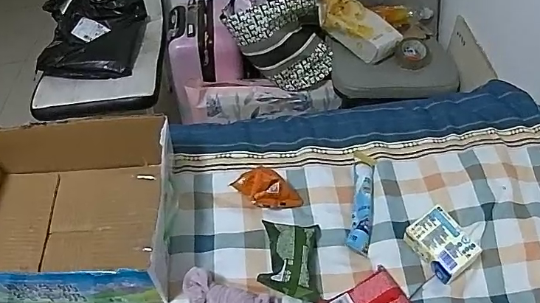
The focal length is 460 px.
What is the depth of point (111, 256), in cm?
60.5
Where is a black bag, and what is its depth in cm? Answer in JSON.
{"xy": [98, 35], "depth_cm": 130.7}
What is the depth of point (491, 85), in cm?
87.5
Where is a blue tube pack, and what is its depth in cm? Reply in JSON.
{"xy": [364, 164], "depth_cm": 73.0}
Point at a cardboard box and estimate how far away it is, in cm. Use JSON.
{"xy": [57, 211], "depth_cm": 63.7}
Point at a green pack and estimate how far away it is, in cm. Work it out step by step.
Pixel: (291, 245)
Endpoints: (288, 295), (293, 226)
Apparent size = sqrt((293 - 288)^2 + (295 - 226)^2) = 69 px
Real size: about 9.5 cm
Depth = focal length * real size / apparent size = 460 * 9.5 / 69 = 63.3 cm
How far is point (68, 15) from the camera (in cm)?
129.0
